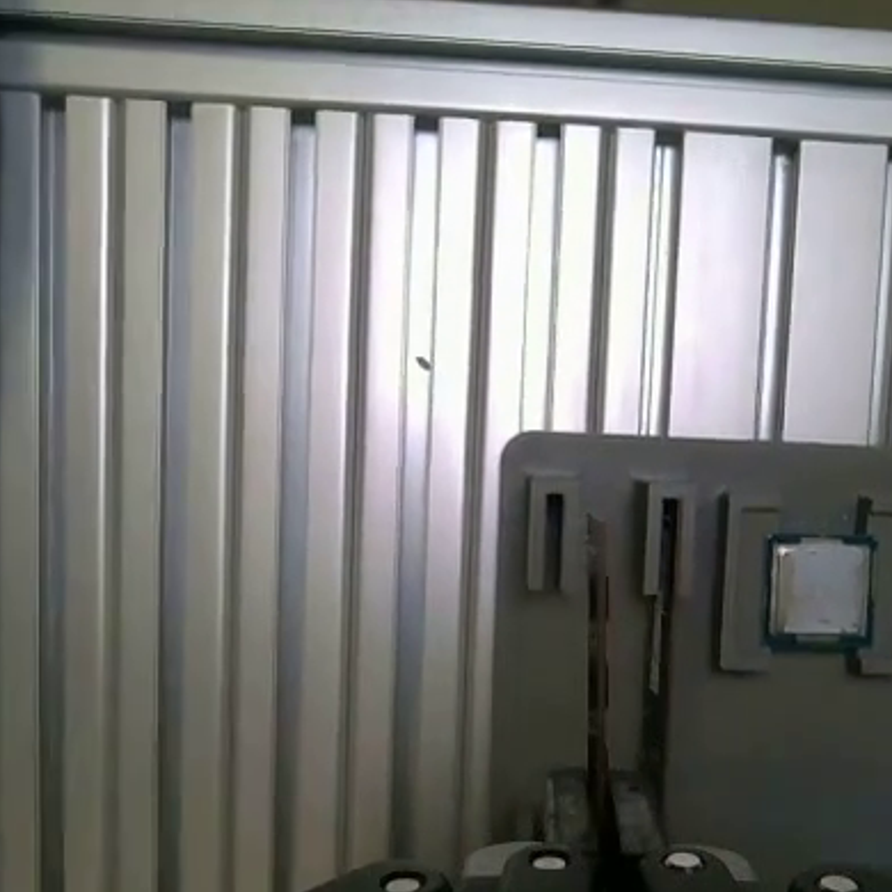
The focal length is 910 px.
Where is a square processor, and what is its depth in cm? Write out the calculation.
Pixel: (819, 575)
Edges: (818, 648), (821, 536)
Apparent size = √((821 − 818)² + (648 − 536)²) = 112 px
True size ≈ 3.7 cm
Distance from the camera = focal length × true size ÷ apparent size = 910 × 3.7 ÷ 112 = 30.1 cm
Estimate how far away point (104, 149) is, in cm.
28.7
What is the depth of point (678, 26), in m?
0.290
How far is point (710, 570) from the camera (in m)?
0.297
